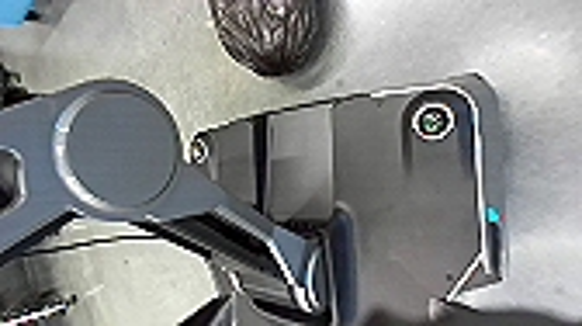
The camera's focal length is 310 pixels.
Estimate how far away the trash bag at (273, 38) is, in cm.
77.2
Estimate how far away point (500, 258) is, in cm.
46.6
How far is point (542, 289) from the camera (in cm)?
63.6
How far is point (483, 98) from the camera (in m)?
0.459
